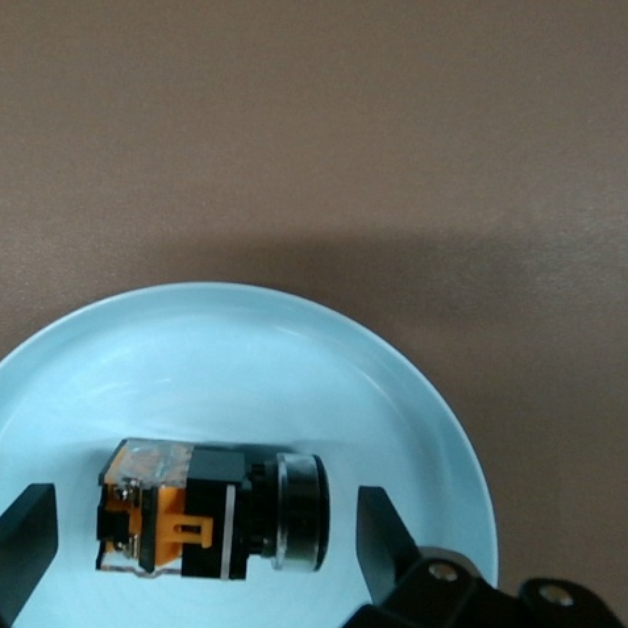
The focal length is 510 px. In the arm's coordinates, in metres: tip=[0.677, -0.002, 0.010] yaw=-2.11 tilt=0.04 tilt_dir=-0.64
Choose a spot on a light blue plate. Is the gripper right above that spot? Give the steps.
Light blue plate: at (188, 361)
Where the gripper would land: (206, 514)
Offset right in the image ≈ -0.004 m
Offset up in the image ≈ 0.050 m
Image right, in the arm's axes = (cos(yaw), sin(yaw)) = (cos(-2.11), sin(-2.11)) = (-0.513, -0.858)
Image up, in the arm's axes = (-sin(yaw), cos(yaw)) = (0.858, -0.513)
Move = offset right · image right + offset up · image up = -0.004 · (-0.513, -0.858) + 0.050 · (0.858, -0.513) = (0.045, -0.022) m
New position = tip + move = (0.677, -0.002) + (0.045, -0.022) = (0.722, -0.024) m
Distance to move = √(0.045² + (-0.022)²) = 0.050 m
Lined up (within 0.02 m)? 0.050 ≥ 0.02, so no
